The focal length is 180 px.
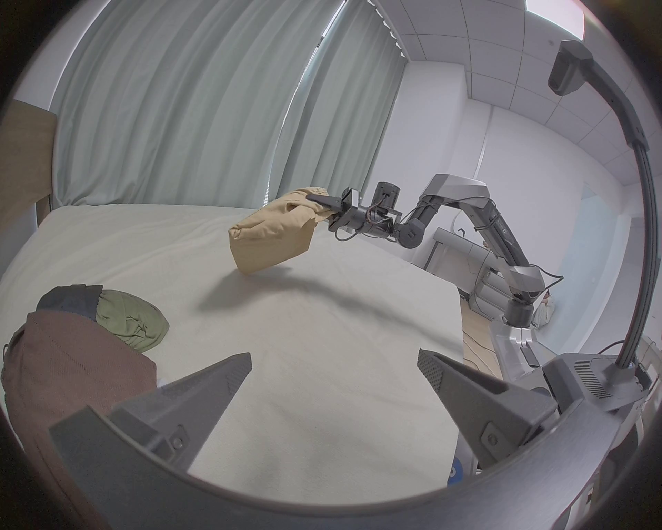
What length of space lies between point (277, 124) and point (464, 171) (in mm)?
2527

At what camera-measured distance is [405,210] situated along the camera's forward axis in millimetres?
2035

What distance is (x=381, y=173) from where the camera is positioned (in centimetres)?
205.8

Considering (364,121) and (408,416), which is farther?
(364,121)

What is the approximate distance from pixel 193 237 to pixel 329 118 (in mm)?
1488

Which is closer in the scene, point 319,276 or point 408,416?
point 408,416

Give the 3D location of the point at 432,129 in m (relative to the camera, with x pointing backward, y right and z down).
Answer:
(-1.648, 1.226, -1.630)

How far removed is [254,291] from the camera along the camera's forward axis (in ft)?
1.331

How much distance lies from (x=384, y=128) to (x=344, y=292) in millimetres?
2349

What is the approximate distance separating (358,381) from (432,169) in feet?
7.595

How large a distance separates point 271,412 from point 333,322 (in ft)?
0.791

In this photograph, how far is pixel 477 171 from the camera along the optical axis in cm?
192.2

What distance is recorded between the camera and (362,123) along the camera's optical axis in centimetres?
162.1

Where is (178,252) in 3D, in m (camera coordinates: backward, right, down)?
(-0.420, -0.442, -0.037)

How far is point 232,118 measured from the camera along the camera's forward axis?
2.677 feet

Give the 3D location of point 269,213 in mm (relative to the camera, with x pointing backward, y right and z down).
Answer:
(-276, -100, -83)

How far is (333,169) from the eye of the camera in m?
1.711

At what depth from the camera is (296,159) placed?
4.294 ft

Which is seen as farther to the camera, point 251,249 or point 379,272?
point 379,272

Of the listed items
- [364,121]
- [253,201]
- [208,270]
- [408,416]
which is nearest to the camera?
[408,416]

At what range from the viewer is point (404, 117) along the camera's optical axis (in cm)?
175.9

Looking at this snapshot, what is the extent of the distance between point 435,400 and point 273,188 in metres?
1.546

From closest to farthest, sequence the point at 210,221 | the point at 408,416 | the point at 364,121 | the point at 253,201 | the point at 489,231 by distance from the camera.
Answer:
the point at 408,416 → the point at 489,231 → the point at 210,221 → the point at 253,201 → the point at 364,121
